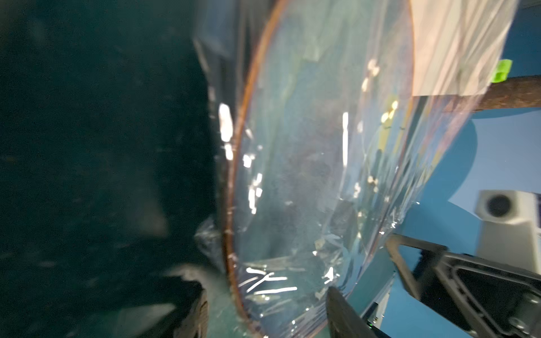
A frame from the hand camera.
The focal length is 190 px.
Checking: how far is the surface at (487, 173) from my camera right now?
46.7 centimeters
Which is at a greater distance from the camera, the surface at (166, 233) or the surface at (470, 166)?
The surface at (470, 166)
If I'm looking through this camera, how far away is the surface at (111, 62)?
5.3 centimeters
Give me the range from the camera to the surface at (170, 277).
8.1 centimeters
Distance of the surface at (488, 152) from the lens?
46.5 centimeters
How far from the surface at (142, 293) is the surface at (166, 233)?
2.4 centimeters
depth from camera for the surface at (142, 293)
7.4 centimeters
